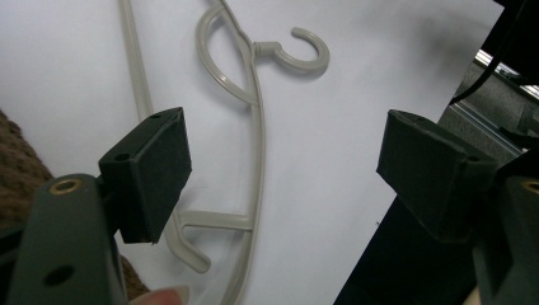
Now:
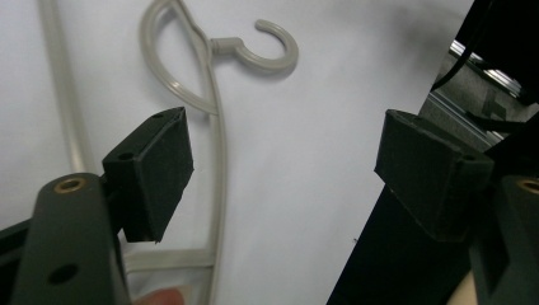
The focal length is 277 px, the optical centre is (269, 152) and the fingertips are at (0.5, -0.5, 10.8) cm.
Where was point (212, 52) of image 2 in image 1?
[255, 53]
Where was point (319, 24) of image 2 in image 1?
[349, 32]
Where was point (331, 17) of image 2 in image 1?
[361, 25]
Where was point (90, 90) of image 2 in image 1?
[154, 82]
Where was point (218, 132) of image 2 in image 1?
[258, 122]
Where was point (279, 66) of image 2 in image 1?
[311, 67]
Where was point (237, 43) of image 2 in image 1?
[276, 47]
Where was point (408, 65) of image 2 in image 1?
[433, 72]
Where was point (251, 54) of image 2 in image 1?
[287, 56]
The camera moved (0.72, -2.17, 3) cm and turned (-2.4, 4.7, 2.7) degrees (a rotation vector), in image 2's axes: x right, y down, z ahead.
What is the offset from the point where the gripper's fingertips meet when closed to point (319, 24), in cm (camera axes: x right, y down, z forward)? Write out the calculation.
Same point in image 1: (349, 32)
Lens distortion: small
Corrected for the turn = (349, 32) rotated by (2.4, -4.7, -2.7) degrees = (320, 17)
Parallax in y = 17 − 24 = -7 px, too small to triangulate
Depth by eye ≈ 28.7 cm
Right of the camera = (x − centre x) × depth / focal length = (319 − 269) × 28.7 / 277 = 5.2 cm
Down from the camera = (y − centre y) × depth / focal length = (24 − 152) × 28.7 / 277 = -13.3 cm
From the fingertips = (right, down, depth) − fingertips = (5.2, -13.3, 28.7) − (0.5, -0.5, 10.8) = (4.7, -12.8, 17.9) cm
If I closed now, would that point be between the fingertips? no
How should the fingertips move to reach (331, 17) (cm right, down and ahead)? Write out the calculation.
Same point in image 1: (361, 25)
Lens distortion: small
Corrected for the turn = (361, 25) rotated by (2.4, -4.7, -2.7) degrees = (332, 10)
Parallax in y = 10 − 17 = -7 px, too small to triangulate
Depth by eye ≈ 29.6 cm
Right of the camera ≈ 6.6 cm
Down from the camera ≈ -14.6 cm
From the fingertips = (right, down, depth) − fingertips = (6.6, -14.6, 29.6) − (0.5, -0.5, 10.8) = (6.1, -14.1, 18.8) cm
If I closed now, would that point be between the fingertips? no
